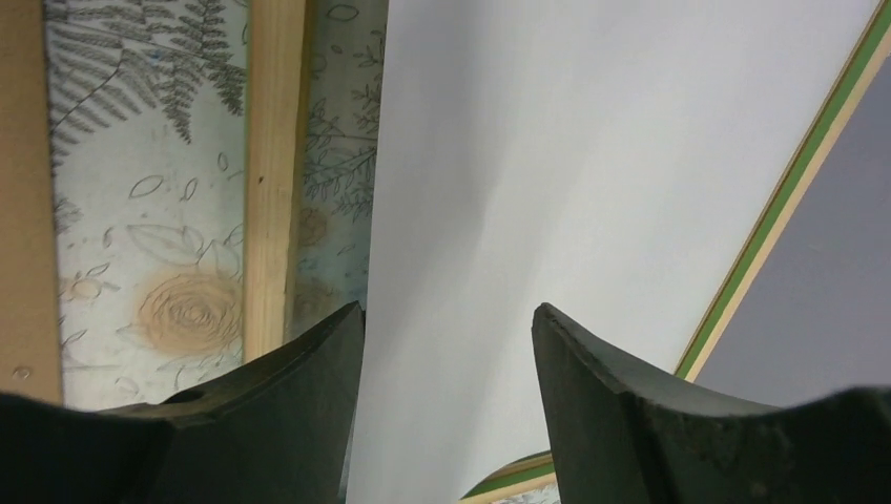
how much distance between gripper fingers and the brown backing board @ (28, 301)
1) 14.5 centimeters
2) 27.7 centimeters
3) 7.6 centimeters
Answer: 1
